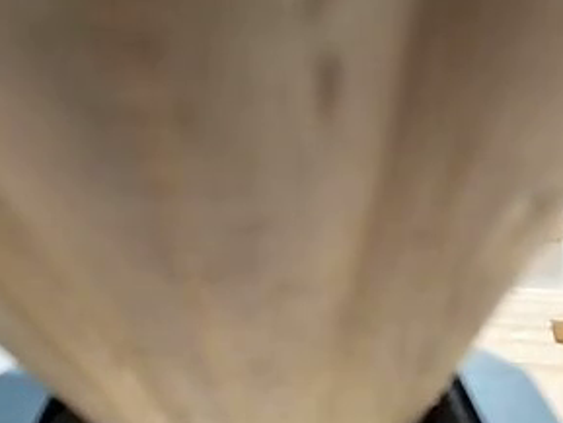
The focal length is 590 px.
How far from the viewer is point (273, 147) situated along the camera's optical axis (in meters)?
0.045

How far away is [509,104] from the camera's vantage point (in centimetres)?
4.6

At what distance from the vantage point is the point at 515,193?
51 millimetres

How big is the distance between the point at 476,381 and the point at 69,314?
0.158 ft

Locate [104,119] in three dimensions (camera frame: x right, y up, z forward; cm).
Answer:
(-1.3, 0.6, 4.3)

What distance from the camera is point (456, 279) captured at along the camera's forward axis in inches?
2.21

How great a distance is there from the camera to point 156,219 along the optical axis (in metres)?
0.048

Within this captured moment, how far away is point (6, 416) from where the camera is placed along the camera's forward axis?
2.51 inches

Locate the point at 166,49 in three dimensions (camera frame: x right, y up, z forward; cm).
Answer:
(-0.8, 1.0, 4.1)

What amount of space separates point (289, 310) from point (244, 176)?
0.016 m

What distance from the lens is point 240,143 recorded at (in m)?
0.045

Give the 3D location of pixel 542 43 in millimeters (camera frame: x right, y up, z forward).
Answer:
(17, 11, 44)

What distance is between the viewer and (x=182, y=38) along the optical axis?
0.041 m

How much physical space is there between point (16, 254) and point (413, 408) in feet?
0.160

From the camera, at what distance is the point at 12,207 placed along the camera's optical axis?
0.047 meters

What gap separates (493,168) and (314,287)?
0.058 feet
